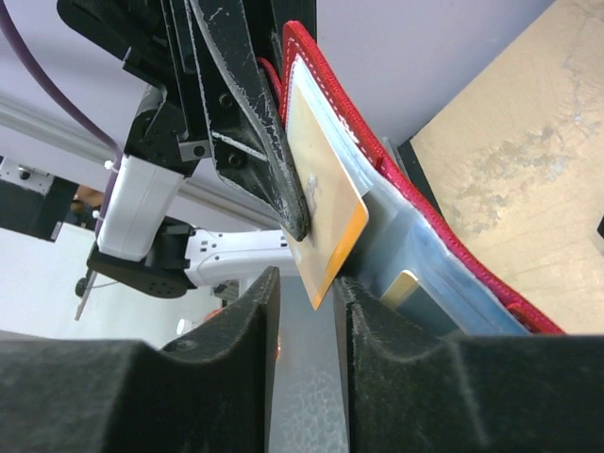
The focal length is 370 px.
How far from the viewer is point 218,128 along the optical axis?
183 millimetres

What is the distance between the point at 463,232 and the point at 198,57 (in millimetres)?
438

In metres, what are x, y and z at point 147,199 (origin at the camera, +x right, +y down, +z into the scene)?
(-0.155, -0.031, 0.357)

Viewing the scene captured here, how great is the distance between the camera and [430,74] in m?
0.62

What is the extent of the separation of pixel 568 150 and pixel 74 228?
309.1 cm

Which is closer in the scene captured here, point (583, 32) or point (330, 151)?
point (330, 151)

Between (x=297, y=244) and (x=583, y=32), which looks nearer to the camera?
(x=297, y=244)

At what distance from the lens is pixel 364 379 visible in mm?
68

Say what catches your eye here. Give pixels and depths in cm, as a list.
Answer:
- gold credit card (326,222): 12.7 cm

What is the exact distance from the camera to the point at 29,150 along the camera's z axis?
2.857ft

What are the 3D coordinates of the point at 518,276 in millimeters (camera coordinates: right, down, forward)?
(242, 51, 422)

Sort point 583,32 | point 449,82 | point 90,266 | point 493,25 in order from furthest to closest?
point 449,82 > point 493,25 > point 583,32 > point 90,266

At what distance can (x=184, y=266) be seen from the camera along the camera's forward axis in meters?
0.47

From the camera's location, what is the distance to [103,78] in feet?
1.91

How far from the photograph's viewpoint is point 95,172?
0.93 meters

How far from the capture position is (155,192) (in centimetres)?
35.0

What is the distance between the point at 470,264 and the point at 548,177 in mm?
430

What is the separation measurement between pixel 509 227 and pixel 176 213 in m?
0.62
